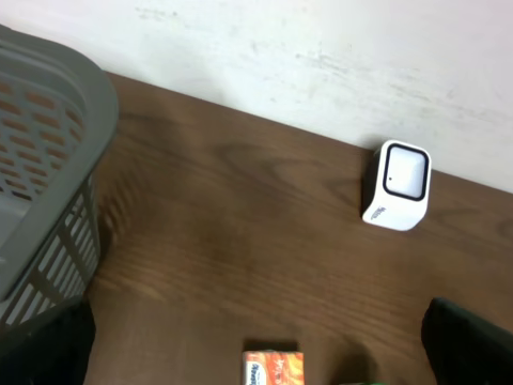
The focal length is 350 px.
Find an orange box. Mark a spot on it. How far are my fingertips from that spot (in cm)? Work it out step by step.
Where the fingertips would meet: at (252, 316), depth ≈ 9.5 cm
Orange box: at (273, 368), depth ≈ 40.4 cm
Forward = object depth − fingertip depth = 40.4 − 9.5 = 30.9 cm
Right of the fingertips ≈ 2.1 cm
Down from the fingertips ≈ 17.1 cm
Distance = √(forward² + right² + down²) = √(30.9² + 2.1² + 17.1²) = 35.4 cm
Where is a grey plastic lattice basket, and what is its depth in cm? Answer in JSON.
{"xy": [14, 105], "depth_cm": 29.6}
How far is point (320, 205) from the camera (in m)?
0.568
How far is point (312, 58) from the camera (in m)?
0.519
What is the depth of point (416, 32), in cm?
45.6
